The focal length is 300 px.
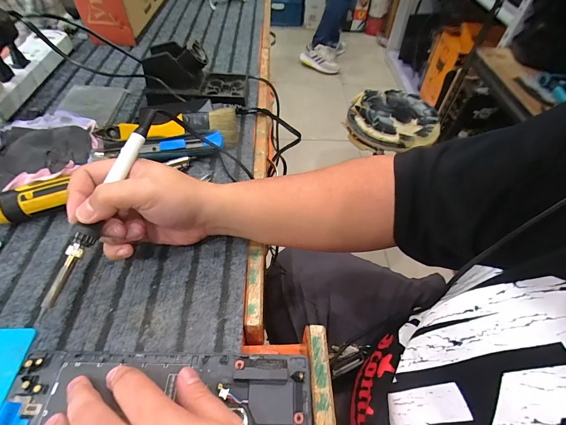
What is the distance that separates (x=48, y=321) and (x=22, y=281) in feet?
0.198

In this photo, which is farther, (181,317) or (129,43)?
(129,43)

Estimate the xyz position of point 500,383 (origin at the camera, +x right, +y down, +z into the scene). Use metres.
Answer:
(0.169, 0.133, 0.235)

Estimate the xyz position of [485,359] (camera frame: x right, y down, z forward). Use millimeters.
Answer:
(163, 119, 245)

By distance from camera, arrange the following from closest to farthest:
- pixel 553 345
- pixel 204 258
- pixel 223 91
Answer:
pixel 553 345
pixel 204 258
pixel 223 91

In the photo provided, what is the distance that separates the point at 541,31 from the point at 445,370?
1.286 meters

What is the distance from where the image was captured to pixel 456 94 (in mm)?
1282

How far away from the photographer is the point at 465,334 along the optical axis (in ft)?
0.831

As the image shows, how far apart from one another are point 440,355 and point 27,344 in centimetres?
36.7

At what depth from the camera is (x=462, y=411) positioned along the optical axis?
0.836ft

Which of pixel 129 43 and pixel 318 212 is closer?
pixel 318 212

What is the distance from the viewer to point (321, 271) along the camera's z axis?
519mm

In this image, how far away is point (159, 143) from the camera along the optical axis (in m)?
0.409

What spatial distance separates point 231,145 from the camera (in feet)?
1.459

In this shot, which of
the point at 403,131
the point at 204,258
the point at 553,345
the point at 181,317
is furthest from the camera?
the point at 403,131

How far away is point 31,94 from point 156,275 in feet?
1.475

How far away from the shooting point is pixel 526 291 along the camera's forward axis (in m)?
0.227

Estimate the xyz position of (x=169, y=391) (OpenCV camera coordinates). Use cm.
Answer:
(-9.3, 14.7, 24.9)

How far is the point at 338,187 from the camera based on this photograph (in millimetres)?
332

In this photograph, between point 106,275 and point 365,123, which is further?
point 365,123

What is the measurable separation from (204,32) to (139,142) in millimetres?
552

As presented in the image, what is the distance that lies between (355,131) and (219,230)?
844 mm

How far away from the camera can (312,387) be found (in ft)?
0.864
